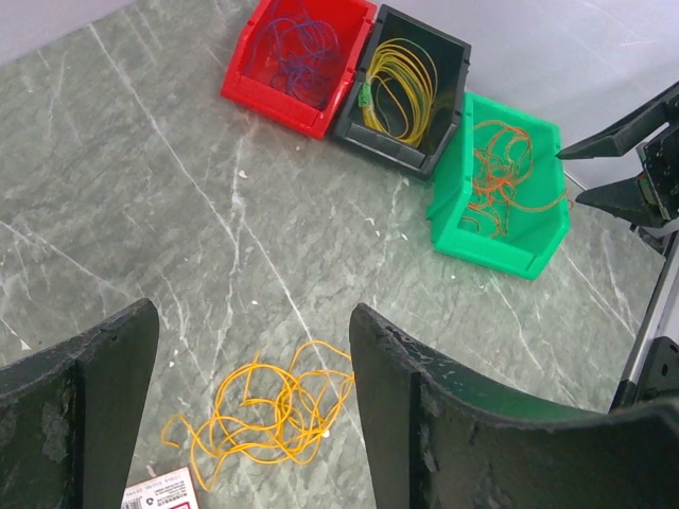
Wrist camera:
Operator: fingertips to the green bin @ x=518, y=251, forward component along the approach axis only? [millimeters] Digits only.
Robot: 226
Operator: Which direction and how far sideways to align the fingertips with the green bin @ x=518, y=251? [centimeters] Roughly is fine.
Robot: right: 26
